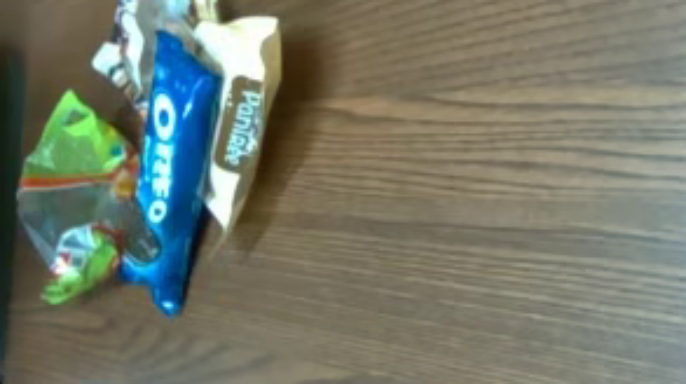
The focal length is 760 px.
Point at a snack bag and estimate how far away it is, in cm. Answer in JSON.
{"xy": [169, 1], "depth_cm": 52.1}
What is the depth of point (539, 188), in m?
0.390
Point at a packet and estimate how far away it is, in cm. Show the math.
Position in the image: (183, 94)
Endpoints: (141, 169), (203, 178)
Span in the image = √((203 − 141)² + (178 − 169)²) = 63 px
Actual span ≈ 4.3 cm
Distance = focal length × actual span / span in the image = 760 × 4.3 / 63 = 51.9 cm
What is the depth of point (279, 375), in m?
0.489
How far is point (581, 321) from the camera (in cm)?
37.0
